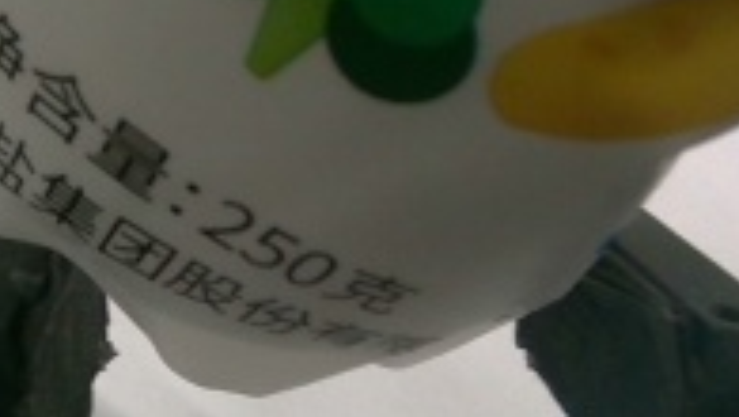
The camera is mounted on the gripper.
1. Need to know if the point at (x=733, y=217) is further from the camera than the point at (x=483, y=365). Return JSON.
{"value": true}
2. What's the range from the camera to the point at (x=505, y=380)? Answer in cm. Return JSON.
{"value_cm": 16.7}
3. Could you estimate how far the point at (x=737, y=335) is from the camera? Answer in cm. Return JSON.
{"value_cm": 7.2}
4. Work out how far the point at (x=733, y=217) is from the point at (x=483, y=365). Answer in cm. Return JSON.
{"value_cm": 9.2}
